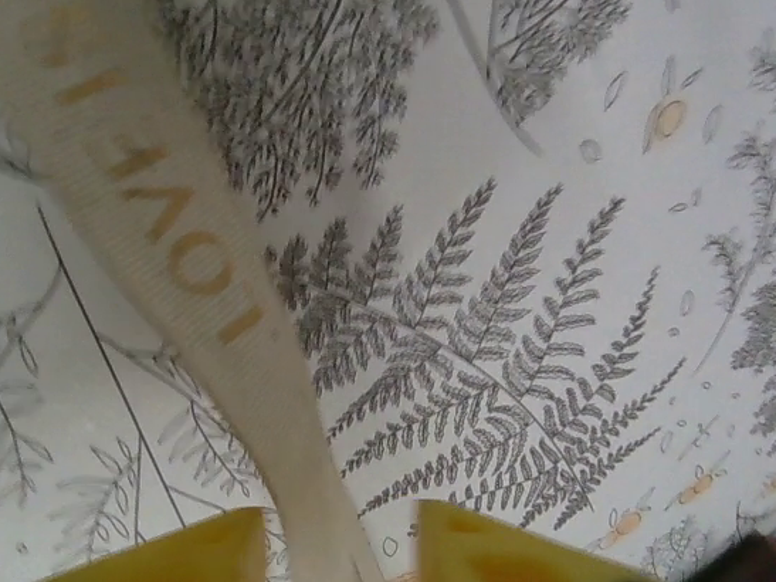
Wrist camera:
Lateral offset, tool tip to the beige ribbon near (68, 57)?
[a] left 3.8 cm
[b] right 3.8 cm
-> [a] left 3.8 cm
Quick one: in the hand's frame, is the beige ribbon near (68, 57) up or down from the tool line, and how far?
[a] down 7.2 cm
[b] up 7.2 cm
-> [b] up 7.2 cm
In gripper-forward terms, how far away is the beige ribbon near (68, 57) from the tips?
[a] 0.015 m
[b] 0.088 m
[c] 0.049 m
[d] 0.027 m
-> [a] 0.015 m
